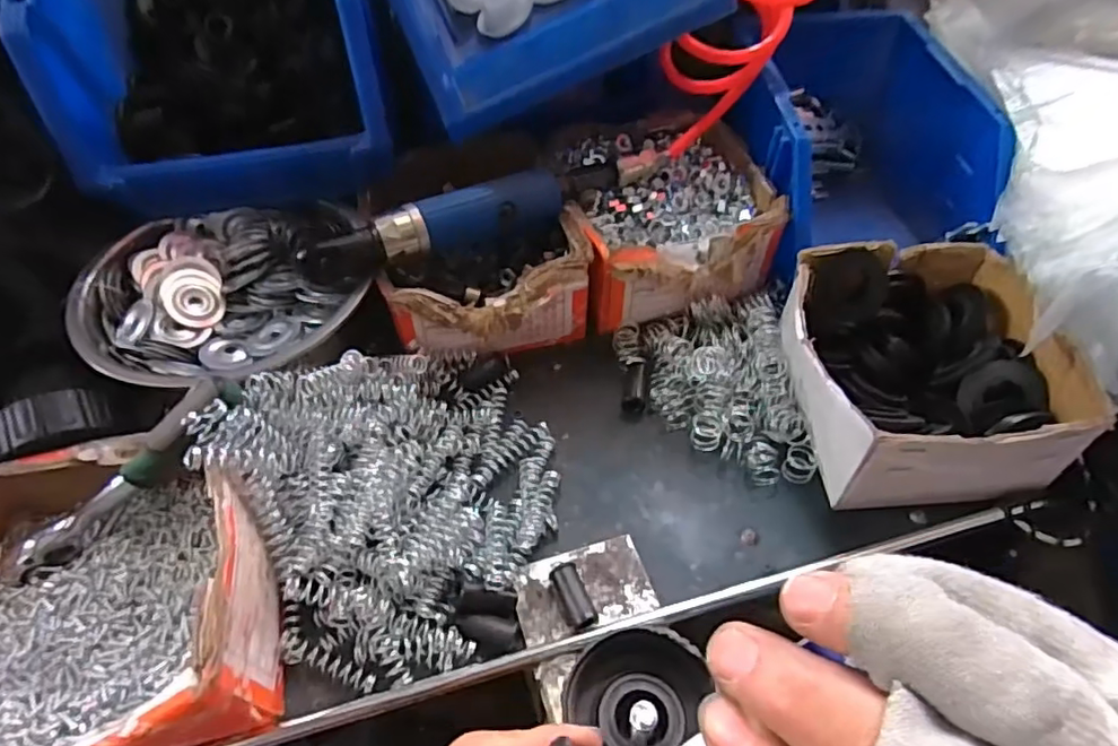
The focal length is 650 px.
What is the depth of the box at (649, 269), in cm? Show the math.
Endpoints: (590, 311), (788, 201)
Physical span ≈ 17.1 cm
Apparent span = sqrt((788 - 590)^2 + (311 - 201)^2) = 227 px
Depth = focal length * physical span / apparent span = 650 * 17.1 / 227 = 49.0 cm
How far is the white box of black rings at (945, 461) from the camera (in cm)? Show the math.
Endpoints: (791, 388), (1103, 390)
Physical span ≈ 18.9 cm
Apparent span = sqrt((1103 - 791)^2 + (390 - 388)^2) = 312 px
Depth = focal length * physical span / apparent span = 650 * 18.9 / 312 = 39.4 cm
